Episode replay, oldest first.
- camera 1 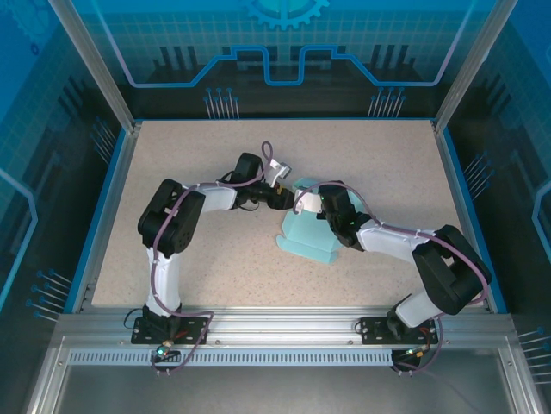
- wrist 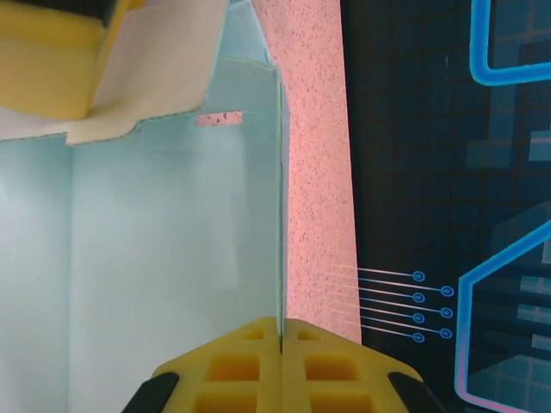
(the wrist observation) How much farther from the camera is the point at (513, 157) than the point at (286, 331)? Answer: 31.8cm
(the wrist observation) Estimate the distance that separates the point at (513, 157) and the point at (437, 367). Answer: 34.6cm
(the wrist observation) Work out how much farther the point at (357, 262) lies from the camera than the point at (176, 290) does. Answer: 38.7cm
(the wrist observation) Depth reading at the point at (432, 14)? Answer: 39.1cm
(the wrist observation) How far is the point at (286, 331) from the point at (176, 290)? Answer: 9.7cm
